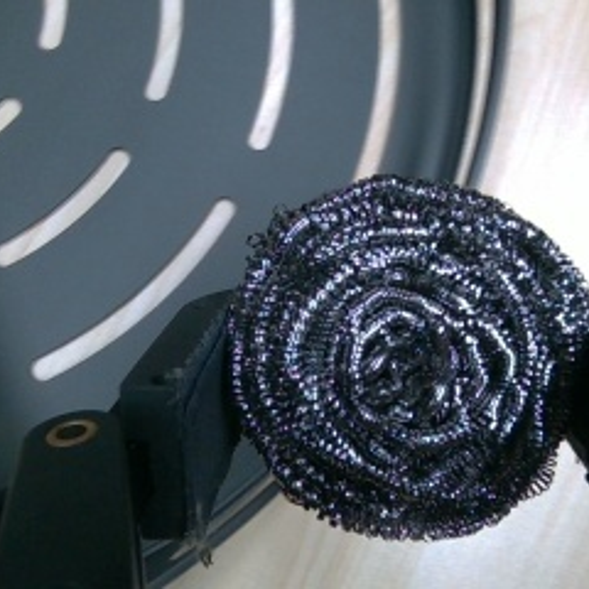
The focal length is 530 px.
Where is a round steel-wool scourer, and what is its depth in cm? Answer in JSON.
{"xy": [411, 310], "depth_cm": 7.8}
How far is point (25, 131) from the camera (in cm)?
18.4
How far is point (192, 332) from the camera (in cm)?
8.1
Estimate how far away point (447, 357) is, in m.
0.079
